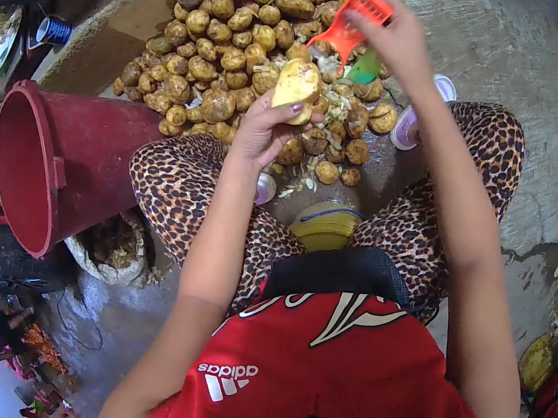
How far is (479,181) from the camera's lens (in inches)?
8.59

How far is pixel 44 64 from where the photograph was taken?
0.47 meters

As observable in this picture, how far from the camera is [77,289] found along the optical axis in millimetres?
1154

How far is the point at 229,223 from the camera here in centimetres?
33.6

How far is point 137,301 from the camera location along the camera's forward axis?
106.4 cm

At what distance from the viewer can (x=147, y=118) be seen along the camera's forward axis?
675mm

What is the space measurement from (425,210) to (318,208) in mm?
481

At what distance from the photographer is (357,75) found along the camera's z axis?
62.5 centimetres

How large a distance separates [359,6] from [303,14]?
401 mm

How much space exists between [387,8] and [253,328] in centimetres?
35.8

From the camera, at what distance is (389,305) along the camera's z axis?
0.25 metres

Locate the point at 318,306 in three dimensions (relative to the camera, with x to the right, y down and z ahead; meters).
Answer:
(0.044, 0.101, 0.255)

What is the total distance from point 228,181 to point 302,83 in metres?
0.16

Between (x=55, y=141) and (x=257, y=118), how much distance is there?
0.42m

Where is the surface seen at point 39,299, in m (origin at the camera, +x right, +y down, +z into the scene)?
(-1.701, 0.708, 1.198)

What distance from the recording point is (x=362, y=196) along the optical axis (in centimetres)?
75.9

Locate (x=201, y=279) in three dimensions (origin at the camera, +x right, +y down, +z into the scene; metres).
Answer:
(-0.101, 0.095, 0.328)
